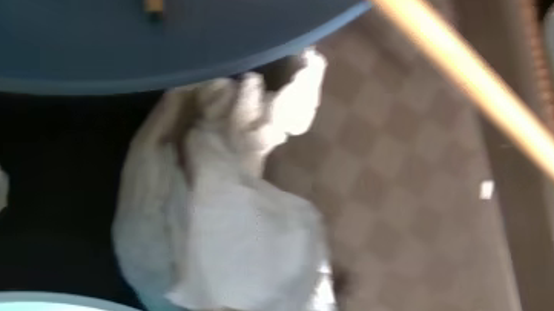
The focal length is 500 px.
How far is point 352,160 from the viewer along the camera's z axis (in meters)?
0.16

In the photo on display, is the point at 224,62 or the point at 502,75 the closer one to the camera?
the point at 224,62

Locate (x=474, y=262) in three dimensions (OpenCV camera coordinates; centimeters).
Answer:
(6.9, 3.7, 17.4)

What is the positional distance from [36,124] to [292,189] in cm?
7.3

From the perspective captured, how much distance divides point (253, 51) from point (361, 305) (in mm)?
96

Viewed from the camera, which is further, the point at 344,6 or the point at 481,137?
the point at 481,137

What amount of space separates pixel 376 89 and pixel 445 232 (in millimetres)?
54

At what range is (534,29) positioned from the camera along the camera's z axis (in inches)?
7.46

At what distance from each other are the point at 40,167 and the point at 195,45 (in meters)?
0.05

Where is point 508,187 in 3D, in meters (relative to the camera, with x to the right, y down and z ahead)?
(0.081, 0.011, 0.175)

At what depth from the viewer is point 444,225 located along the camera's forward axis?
17.0cm

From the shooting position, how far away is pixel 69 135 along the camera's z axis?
5.06 inches

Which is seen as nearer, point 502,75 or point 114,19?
point 114,19

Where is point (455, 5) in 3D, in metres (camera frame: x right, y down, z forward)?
(0.061, -0.051, 0.173)

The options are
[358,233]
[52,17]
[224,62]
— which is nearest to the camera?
[224,62]

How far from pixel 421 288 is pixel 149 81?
0.391 ft

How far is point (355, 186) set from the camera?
6.22 inches

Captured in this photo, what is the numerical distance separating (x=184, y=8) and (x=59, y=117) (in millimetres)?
43

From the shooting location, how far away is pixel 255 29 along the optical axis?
0.355ft

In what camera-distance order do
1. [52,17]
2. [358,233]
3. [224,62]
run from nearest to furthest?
[224,62] → [52,17] → [358,233]

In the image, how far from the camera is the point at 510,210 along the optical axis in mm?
176

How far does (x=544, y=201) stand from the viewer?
16.9cm

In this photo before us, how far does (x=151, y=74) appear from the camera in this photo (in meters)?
0.09
